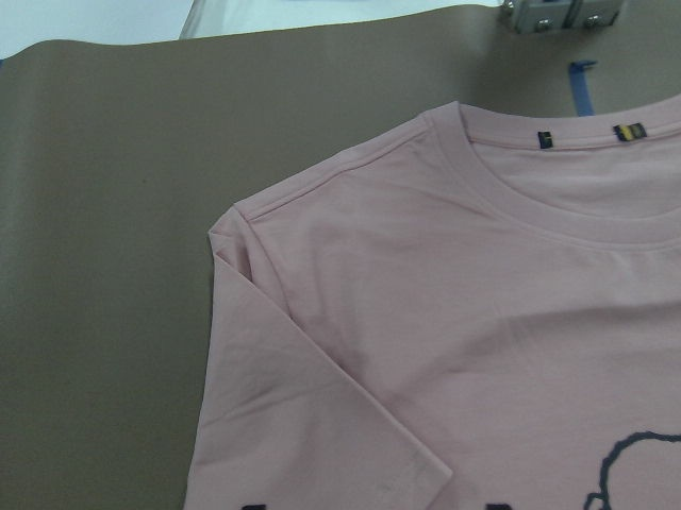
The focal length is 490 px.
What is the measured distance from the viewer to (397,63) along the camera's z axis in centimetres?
33.3

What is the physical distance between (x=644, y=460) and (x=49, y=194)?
1.179ft

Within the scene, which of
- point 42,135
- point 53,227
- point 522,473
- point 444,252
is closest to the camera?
point 522,473

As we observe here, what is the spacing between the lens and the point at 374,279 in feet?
0.896

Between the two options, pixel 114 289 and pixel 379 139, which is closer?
pixel 114 289

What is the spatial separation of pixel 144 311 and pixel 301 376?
0.097 m

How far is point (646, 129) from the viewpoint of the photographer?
0.984 feet

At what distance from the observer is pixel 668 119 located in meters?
0.302

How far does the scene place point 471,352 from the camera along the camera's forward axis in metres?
0.255

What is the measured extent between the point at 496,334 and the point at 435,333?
0.102 ft

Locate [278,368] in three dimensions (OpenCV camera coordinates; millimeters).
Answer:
(-33, 57, 258)

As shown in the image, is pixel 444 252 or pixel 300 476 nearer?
pixel 300 476

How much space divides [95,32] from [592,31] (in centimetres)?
45.0

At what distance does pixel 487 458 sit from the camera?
9.24 inches

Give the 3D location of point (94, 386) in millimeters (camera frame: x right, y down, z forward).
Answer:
(-130, 68, 261)

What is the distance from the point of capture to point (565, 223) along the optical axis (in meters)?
0.279

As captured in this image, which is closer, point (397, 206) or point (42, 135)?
point (397, 206)

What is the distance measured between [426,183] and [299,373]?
0.133 metres

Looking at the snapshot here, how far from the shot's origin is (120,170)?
31.3 centimetres

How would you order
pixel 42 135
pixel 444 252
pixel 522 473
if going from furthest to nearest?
1. pixel 42 135
2. pixel 444 252
3. pixel 522 473

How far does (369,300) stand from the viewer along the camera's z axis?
269mm

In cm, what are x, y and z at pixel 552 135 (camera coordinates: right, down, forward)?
(12.9, -7.5, 30.2)

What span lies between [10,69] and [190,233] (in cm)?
19.9
